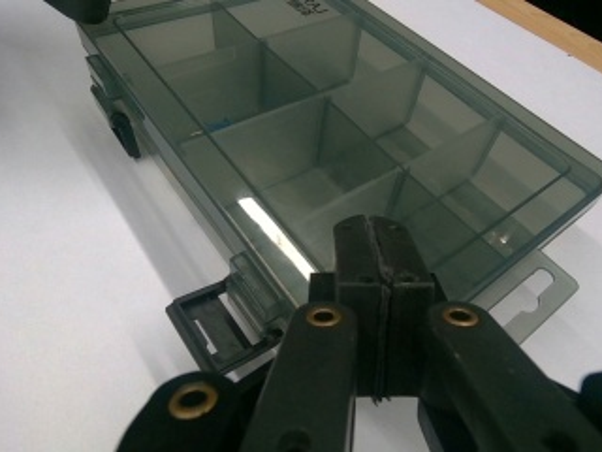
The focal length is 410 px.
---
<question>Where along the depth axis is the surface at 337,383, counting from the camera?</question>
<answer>It's roughly 5.6 cm from the lens.</answer>
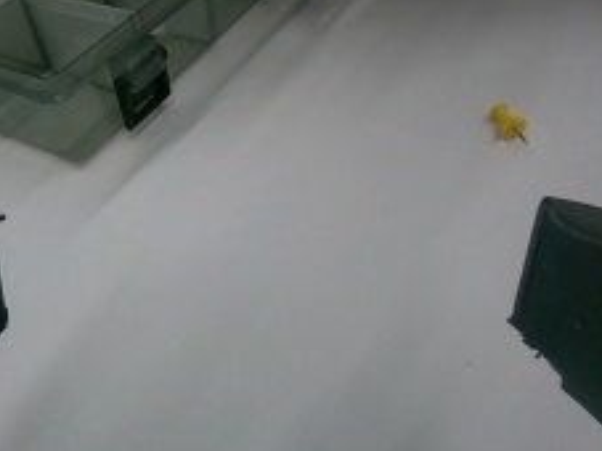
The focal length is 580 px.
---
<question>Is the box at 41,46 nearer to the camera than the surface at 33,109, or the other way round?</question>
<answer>Should be the surface at 33,109.</answer>
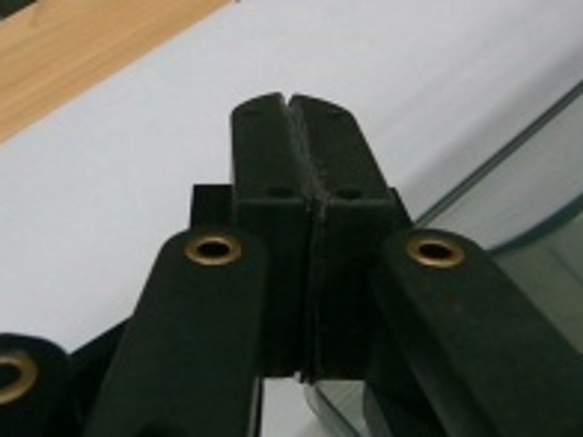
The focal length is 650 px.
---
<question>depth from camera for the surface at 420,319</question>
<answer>Its depth is about 7.0 cm.</answer>
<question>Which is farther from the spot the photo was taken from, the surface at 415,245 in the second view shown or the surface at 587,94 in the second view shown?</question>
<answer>It's the surface at 587,94 in the second view shown.</answer>
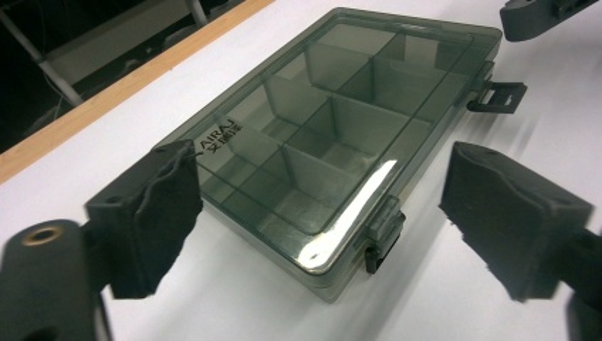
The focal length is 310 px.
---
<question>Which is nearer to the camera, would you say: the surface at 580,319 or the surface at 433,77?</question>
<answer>the surface at 580,319</answer>
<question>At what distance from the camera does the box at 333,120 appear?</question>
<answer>Estimated at 20.4 cm.</answer>
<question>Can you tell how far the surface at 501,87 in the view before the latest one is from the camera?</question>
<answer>The surface at 501,87 in the view before the latest one sits about 27.5 cm away.</answer>
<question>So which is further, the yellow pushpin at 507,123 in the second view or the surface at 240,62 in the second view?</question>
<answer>The surface at 240,62 in the second view is farther.</answer>
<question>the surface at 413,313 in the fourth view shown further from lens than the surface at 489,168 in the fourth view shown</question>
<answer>yes</answer>
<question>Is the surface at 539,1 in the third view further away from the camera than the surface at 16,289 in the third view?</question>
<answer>yes</answer>
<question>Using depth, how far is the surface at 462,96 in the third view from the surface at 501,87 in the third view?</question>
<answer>Roughly 1.7 cm in a straight line.</answer>
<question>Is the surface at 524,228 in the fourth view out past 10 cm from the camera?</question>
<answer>no</answer>
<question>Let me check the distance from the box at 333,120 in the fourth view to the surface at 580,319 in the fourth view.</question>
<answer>They're about 15.9 cm apart.</answer>
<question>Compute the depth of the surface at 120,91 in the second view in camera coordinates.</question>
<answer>21.4 cm, roughly.</answer>
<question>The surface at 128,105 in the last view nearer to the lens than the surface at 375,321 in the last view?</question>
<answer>no</answer>
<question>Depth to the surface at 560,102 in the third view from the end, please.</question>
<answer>Its depth is about 24.4 cm.</answer>
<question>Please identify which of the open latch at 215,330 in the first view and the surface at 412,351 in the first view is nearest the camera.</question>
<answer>Should be the surface at 412,351 in the first view.</answer>
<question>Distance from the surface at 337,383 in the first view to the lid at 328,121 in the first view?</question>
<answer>Around 13.6 cm.</answer>
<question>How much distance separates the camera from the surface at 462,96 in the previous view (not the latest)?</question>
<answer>27.3 cm from the camera.</answer>
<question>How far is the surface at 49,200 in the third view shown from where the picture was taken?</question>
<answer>Somewhere near 25.2 cm.</answer>
